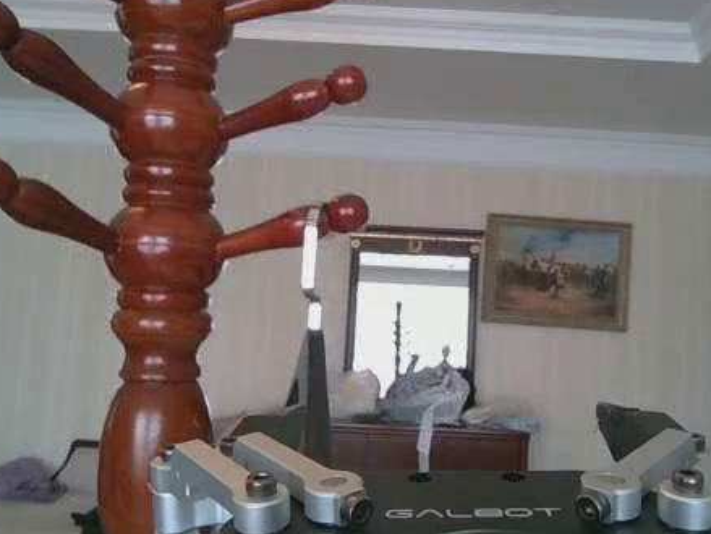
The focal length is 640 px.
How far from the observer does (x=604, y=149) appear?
3533 mm

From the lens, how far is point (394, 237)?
11.557 ft

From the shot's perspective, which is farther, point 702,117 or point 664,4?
point 702,117

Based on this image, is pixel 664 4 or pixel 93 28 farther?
pixel 93 28

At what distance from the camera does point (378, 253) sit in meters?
3.54

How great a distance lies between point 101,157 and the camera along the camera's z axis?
3804 millimetres

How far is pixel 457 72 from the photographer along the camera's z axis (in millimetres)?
2895

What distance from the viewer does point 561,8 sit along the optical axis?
8.205 feet

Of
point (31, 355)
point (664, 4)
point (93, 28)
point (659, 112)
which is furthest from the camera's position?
point (31, 355)

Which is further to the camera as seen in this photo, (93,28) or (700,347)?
(700,347)

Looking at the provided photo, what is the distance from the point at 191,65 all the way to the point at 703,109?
3.24m

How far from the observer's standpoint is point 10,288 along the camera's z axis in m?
3.78

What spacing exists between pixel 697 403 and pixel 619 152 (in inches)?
57.95

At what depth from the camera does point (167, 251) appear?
47.7 cm

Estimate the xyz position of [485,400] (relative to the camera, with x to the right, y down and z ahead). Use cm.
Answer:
(71.3, 73.3, 343.9)

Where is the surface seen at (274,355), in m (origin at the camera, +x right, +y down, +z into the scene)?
(-0.438, 0.489, 3.584)

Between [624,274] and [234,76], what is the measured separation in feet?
7.59

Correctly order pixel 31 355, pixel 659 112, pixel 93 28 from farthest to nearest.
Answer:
pixel 31 355, pixel 659 112, pixel 93 28

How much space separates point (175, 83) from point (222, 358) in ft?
10.64

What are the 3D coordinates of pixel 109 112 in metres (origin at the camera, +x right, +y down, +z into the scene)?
(-0.171, -0.108, 0.465)

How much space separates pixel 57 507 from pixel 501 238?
260.0 centimetres

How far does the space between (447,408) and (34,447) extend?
7.548 ft

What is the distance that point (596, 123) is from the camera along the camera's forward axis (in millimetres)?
3410
